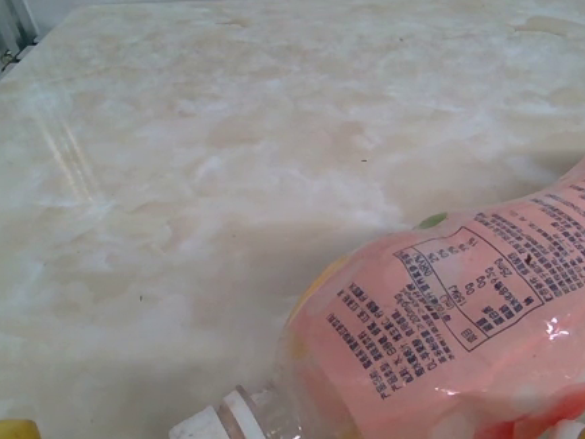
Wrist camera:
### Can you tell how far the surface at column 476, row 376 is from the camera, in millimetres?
The depth is 111 mm.

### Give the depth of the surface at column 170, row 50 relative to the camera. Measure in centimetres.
Close to 38.0 cm.

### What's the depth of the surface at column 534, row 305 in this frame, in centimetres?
I'd say 11.9 cm.

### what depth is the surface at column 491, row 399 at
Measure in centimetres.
About 11.2 cm from the camera.

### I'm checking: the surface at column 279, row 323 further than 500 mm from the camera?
No

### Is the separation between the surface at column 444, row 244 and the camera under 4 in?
No

